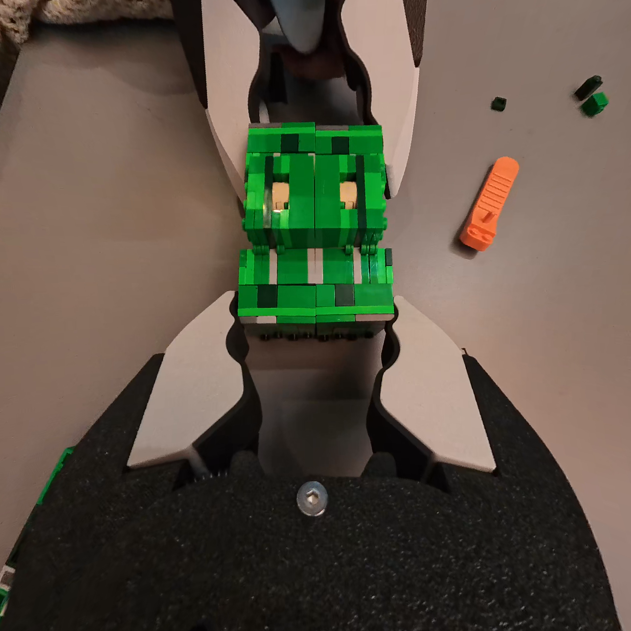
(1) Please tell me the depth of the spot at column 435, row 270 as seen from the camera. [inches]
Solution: around 6.5 in
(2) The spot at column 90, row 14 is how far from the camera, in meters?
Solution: around 0.192 m
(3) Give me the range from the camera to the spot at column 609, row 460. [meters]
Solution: around 0.141 m
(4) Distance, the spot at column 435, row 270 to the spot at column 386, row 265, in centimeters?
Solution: around 6.9 cm
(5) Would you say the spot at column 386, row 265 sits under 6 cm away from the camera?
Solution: no
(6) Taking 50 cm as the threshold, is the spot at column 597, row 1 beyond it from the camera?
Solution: no
